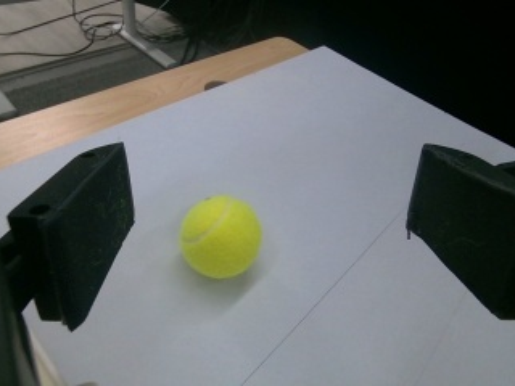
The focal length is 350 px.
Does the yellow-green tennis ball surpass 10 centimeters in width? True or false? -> False.
